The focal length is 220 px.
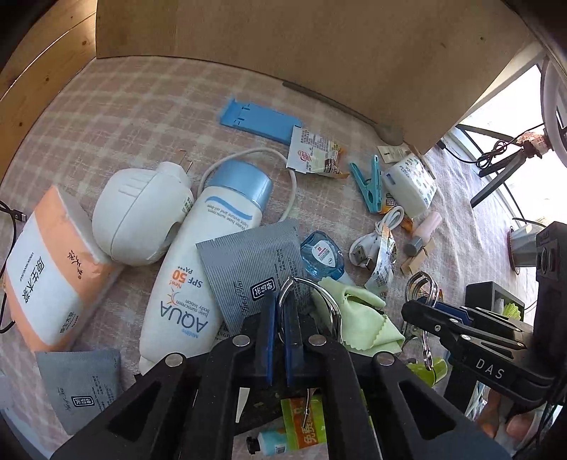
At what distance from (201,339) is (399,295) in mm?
178

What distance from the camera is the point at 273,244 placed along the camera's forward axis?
0.419 ft

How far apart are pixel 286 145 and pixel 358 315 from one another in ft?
0.520

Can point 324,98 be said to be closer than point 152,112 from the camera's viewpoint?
No

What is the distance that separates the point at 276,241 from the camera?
129 mm

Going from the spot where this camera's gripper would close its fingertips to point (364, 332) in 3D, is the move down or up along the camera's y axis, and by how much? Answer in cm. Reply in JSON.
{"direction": "down", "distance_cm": 2.5}

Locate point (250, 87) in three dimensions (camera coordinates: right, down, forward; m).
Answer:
(-0.035, -0.174, 0.203)

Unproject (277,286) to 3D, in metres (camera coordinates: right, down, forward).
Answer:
(-0.002, 0.027, 0.126)

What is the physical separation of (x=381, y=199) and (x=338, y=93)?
0.150m

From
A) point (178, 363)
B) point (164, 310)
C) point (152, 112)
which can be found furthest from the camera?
point (152, 112)

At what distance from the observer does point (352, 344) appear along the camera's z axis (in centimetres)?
12.0

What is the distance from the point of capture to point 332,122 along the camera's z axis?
218mm

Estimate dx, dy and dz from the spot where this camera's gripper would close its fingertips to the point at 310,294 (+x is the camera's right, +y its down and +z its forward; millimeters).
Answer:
(18, -1, 0)

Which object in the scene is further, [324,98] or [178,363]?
[324,98]

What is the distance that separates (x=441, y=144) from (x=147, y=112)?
1.392 ft

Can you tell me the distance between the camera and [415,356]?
0.176 metres

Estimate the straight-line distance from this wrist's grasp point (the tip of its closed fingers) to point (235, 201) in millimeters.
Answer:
65

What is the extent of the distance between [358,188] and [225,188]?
0.131m

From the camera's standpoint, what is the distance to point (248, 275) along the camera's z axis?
120 mm

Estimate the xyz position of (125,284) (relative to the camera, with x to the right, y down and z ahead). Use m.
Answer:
(-0.116, 0.034, 0.130)

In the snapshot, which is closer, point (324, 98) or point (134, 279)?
point (134, 279)

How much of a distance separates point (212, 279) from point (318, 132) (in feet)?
0.595

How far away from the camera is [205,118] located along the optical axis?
0.180 metres

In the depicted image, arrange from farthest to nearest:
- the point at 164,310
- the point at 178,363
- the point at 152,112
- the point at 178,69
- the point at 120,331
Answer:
1. the point at 178,69
2. the point at 152,112
3. the point at 120,331
4. the point at 164,310
5. the point at 178,363

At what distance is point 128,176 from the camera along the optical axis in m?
0.102

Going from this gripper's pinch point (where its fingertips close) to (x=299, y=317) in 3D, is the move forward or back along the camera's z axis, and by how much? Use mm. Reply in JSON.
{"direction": "back", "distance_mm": 35}

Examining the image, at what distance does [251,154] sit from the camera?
0.591 ft
